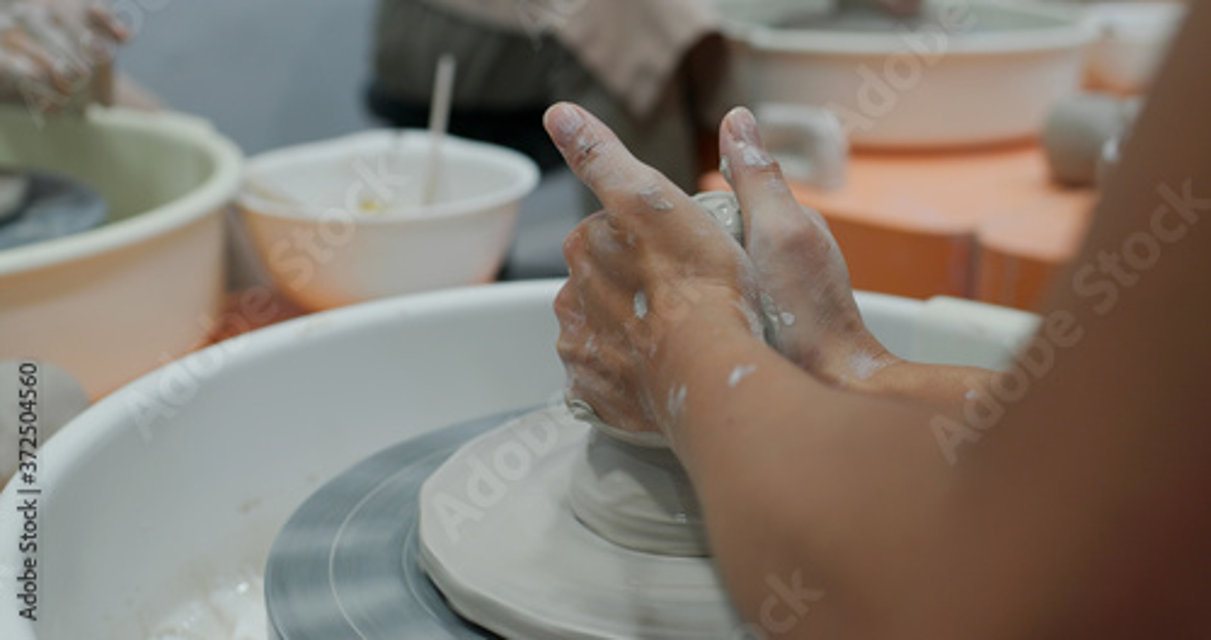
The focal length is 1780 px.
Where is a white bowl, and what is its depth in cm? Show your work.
Location: (379, 238)
Edges: (248, 226), (519, 204)
Apparent size = sqrt((519 - 248)^2 + (226 - 204)^2) = 272 px
Physical size ≈ 18.5 cm
Distance = focal length * physical size / apparent size = 1780 * 18.5 / 272 = 121.1 cm
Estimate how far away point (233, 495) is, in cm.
92.9
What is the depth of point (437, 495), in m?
0.803
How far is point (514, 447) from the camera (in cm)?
83.6
